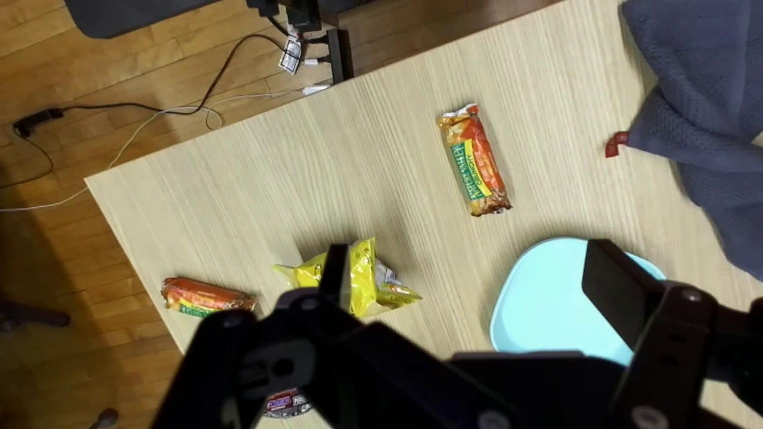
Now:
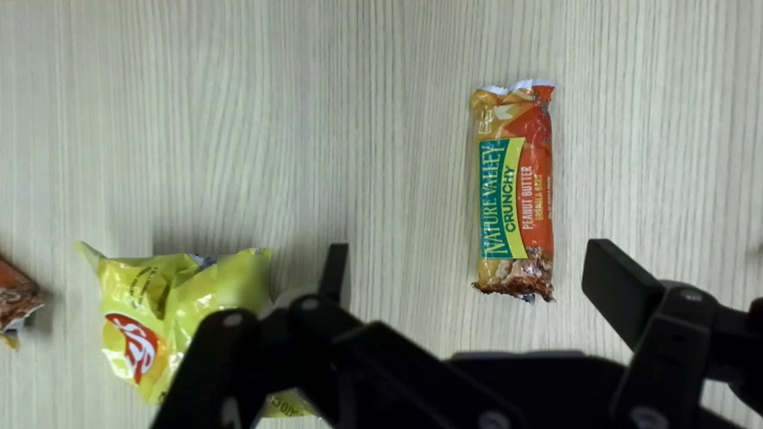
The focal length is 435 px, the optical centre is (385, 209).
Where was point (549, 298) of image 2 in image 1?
[510, 207]
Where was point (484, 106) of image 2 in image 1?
[446, 126]
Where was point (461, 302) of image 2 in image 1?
[469, 223]
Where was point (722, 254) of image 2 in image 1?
[587, 155]
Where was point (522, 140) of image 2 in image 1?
[470, 140]
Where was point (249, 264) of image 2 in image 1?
[368, 246]
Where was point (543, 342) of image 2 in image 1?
[515, 226]
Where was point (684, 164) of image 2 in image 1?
[555, 117]
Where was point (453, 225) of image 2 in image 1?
[451, 186]
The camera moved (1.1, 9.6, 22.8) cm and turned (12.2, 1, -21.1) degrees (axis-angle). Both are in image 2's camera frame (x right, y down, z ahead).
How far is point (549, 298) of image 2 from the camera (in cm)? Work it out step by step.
In image 1: (510, 207)
Lens distortion: small
With the camera's turn undone = (510, 207) rotated by (-12.2, -1, 21.1) degrees = (481, 344)
Shift in x = 481 - 549 = -68 px
Pixels from centre = 481 - 385 = 96 px
Depth = (focal length * move right - pixels from centre * move ahead) / shift = (435 * 1.1 - 96 * 22.8) / (-68) = (478.5 - 2188.8) / (-68) = -1710.3 / (-68) = 25.2 cm
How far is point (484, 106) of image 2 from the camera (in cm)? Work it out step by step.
In image 1: (446, 126)
Lens distortion: small
With the camera's turn undone = (446, 126) rotated by (-12.2, -1, 21.1) degrees = (446, 243)
Shift in y = 243 - 106 = 137 px
Pixels from centre = 243 - 209 = 34 px
Depth = (focal length * move down - pixels from centre * move ahead) / shift = (435 * 9.6 - 34 * 22.8) / 137 = (4176 - 775.2) / 137 = 3400.8 / 137 = 24.8 cm
